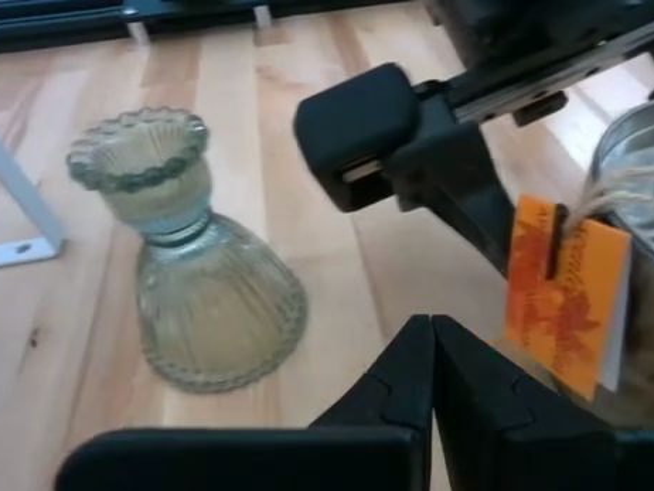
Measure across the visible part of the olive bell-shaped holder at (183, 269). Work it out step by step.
Actual size ≈ 10.9 cm
Edge pixels: (137, 111), (248, 383)
Apparent size = sqrt((248 - 137)^2 + (383 - 111)^2) = 294 px
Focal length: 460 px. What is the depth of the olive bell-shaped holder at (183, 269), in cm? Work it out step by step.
Depth = focal length * actual size / apparent size = 460 * 10.9 / 294 = 17.1 cm
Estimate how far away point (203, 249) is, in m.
0.16
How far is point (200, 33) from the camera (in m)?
0.43
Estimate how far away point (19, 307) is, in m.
0.22
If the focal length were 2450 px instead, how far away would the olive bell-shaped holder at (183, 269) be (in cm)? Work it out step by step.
Depth = focal length * actual size / apparent size = 2450 * 10.9 / 294 = 90.8 cm
